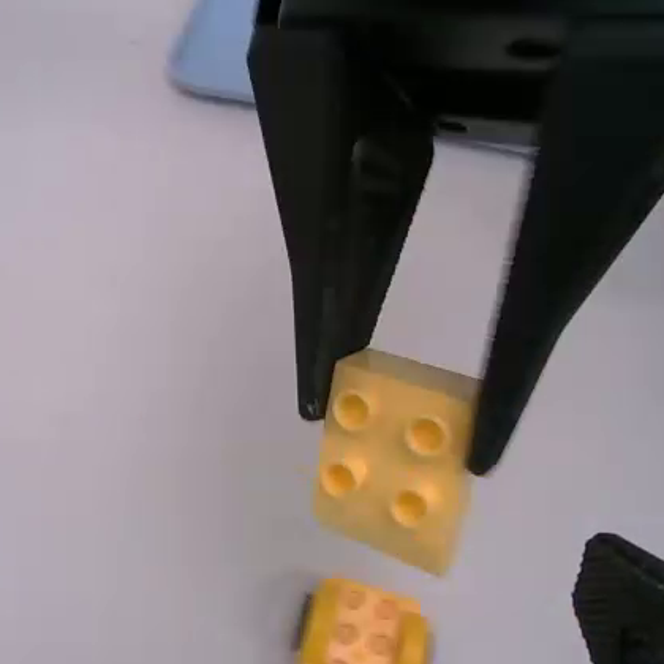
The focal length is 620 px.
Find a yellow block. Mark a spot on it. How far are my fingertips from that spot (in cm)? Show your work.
Where the fingertips would meet: at (285, 568), depth ~ 9.5 cm
Yellow block: at (397, 457), depth ~ 12.5 cm
Ahead = object depth - fingertip depth = 12.5 - 9.5 = 3.0 cm
Right of the fingertips ~ 2.3 cm
Down from the fingertips ~ -1.1 cm
Distance = sqrt(ahead**2 + right**2 + down**2) = sqrt(3.0**2 + 2.3**2 + (-1.1)**2) = 3.9 cm
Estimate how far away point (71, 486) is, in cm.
33.7
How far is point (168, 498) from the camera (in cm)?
33.7
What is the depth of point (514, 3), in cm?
9.1
